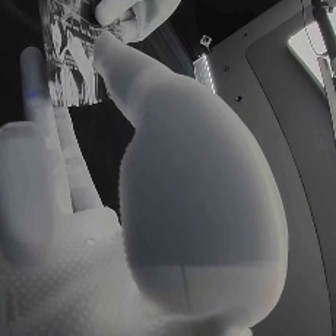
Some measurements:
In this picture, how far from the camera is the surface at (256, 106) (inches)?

83.8 inches

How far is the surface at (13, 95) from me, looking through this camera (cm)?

41.8 centimetres

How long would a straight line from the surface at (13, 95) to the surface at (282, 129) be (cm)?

206.8 centimetres

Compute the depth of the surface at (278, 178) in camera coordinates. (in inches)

64.5 inches

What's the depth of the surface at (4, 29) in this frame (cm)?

40.1 centimetres

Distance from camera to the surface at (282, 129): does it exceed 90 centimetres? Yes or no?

yes

